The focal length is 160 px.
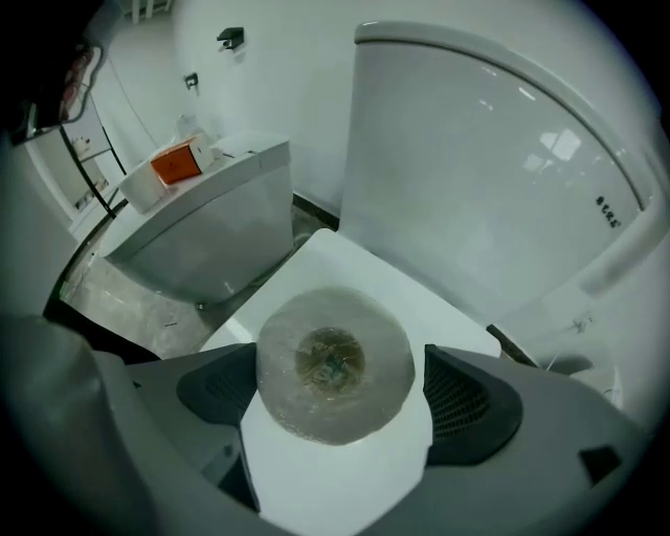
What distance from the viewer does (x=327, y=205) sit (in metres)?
0.814

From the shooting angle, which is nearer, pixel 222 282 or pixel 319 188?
pixel 222 282

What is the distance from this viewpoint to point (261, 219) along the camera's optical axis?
0.503 metres

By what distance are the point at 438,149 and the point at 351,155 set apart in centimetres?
11.4

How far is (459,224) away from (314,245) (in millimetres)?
209

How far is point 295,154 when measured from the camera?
0.690 meters

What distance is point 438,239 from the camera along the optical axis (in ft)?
0.624

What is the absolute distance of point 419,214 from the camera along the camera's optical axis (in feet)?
0.612

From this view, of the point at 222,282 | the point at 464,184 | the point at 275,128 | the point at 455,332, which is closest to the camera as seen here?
the point at 464,184

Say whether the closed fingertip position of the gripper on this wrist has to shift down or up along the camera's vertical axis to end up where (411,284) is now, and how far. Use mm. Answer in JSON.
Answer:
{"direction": "up", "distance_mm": 29}

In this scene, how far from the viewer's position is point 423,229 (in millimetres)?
197

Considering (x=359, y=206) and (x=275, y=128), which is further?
(x=275, y=128)

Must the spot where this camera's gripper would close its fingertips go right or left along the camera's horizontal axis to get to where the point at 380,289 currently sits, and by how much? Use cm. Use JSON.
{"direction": "right", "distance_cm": 7.1}

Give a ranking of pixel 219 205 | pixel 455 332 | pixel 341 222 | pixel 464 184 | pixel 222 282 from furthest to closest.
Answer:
pixel 222 282
pixel 219 205
pixel 341 222
pixel 455 332
pixel 464 184

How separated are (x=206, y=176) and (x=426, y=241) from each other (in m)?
0.492

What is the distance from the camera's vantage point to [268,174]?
1.353ft

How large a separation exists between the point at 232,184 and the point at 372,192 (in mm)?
369

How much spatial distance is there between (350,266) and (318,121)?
63.2cm

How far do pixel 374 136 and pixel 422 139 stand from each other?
5.8 centimetres

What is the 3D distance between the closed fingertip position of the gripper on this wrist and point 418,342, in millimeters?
146

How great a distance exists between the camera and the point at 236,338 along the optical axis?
7.32 inches

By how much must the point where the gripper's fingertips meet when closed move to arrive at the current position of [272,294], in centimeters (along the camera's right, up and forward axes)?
(-8.5, 1.4, 11.2)

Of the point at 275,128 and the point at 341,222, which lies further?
the point at 275,128

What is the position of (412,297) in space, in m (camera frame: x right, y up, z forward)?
(0.111, -0.043, 0.215)

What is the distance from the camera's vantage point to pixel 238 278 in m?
0.603

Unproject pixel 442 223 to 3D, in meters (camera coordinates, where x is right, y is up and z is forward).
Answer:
(0.133, 0.056, 0.173)

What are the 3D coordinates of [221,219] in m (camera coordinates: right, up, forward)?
(-0.328, 0.140, 0.386)
